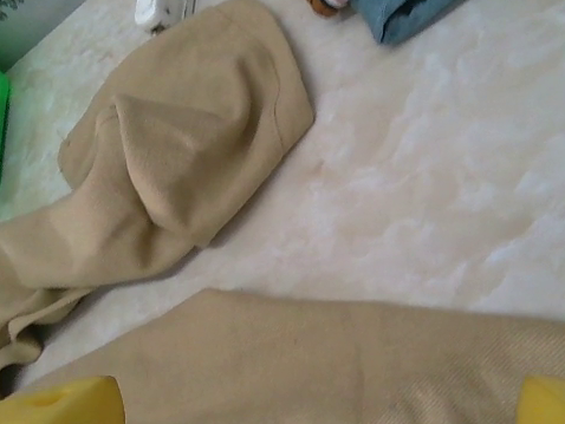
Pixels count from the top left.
What is the distance between the camera and the flat cloth at pixel x=329, y=395?
A) 20.0 centimeters
B) 9.4 centimeters
Answer: A)
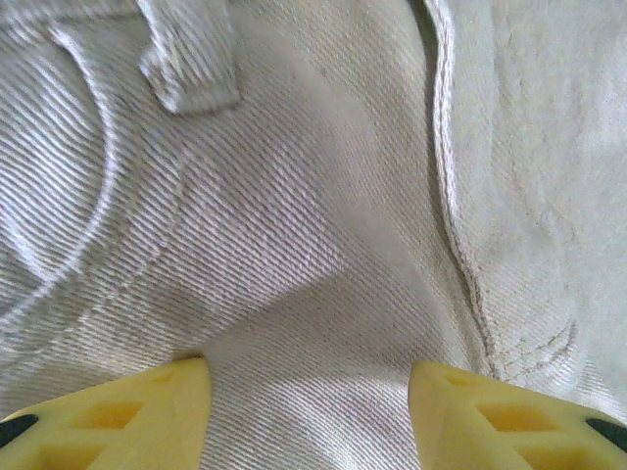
What is the distance between the camera and point x=503, y=290?
A) 2.9 centimeters
B) 10.7 centimeters
C) 5.5 centimeters
D) 1.5 centimeters
Answer: B)
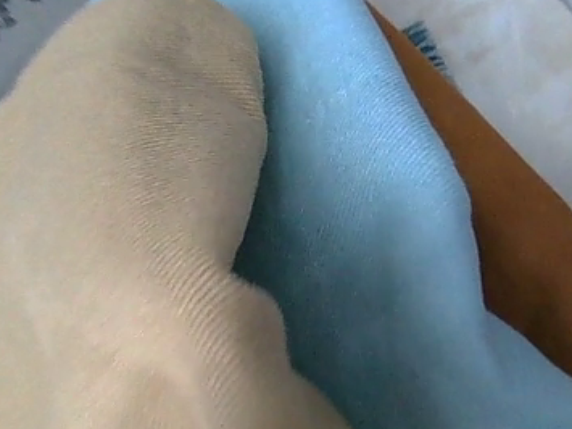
What is the distance between the camera and point x=182, y=324?
A) 22.3 centimeters
B) 11.9 centimeters
C) 42.0 centimeters
D) 78.9 centimeters
Answer: B)
